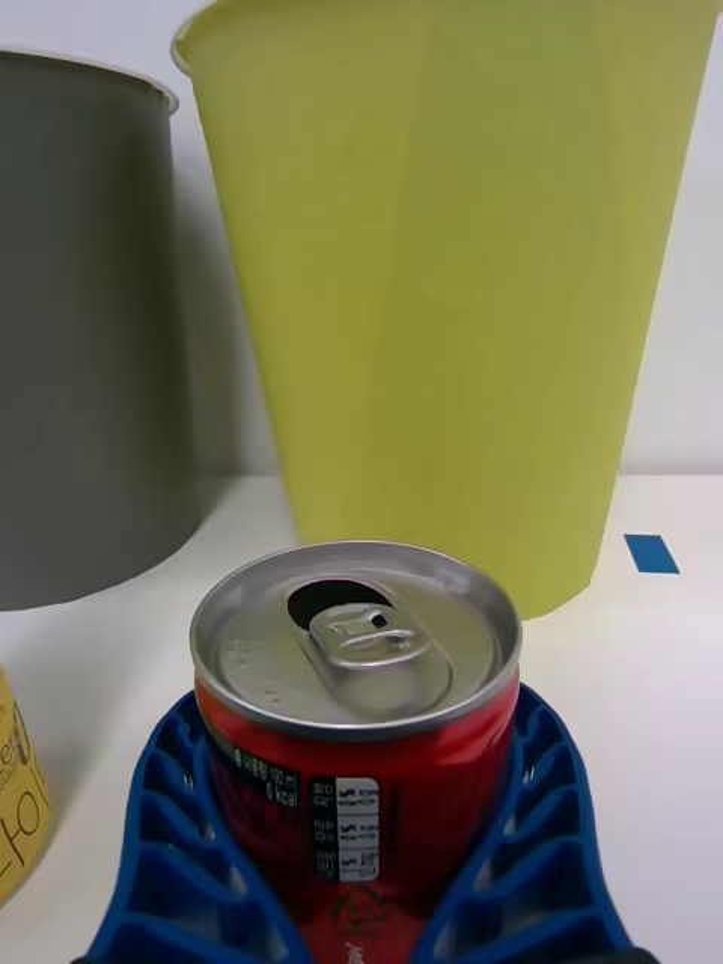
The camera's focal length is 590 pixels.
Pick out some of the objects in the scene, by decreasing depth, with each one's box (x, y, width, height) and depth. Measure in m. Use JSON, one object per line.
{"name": "blue tape piece", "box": [625, 535, 54, 39], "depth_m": 0.304}
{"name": "gray trash bin", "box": [0, 51, 197, 559], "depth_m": 0.280}
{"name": "yellow trash bin", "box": [175, 0, 545, 616], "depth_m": 0.180}

